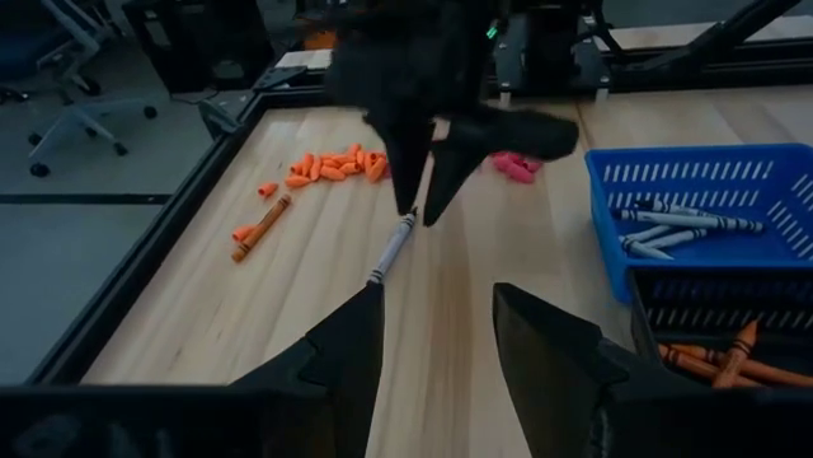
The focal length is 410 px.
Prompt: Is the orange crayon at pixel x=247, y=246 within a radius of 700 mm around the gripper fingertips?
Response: yes

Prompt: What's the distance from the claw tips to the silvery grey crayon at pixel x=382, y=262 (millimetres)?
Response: The silvery grey crayon at pixel x=382, y=262 is 222 mm away.

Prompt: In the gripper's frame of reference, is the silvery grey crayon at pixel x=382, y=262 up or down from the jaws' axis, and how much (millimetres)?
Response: The TCP, moving up or down in the end effector's frame to center on the silvery grey crayon at pixel x=382, y=262, needs to go 79 mm down.

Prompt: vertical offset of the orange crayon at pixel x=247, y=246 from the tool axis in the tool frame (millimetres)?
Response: The up/down move of the end effector in its own frame that lines it up with the orange crayon at pixel x=247, y=246 is 78 mm down.

